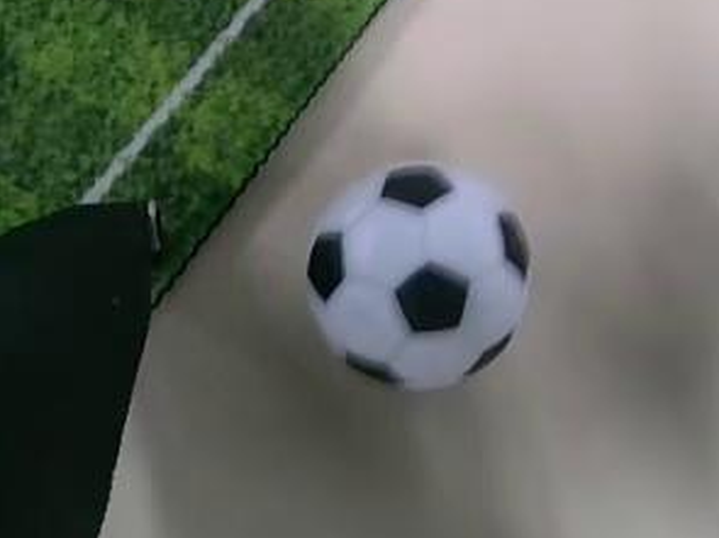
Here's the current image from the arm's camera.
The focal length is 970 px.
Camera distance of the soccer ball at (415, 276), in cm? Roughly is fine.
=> around 9 centimetres
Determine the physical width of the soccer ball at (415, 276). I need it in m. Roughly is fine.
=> around 0.02 metres
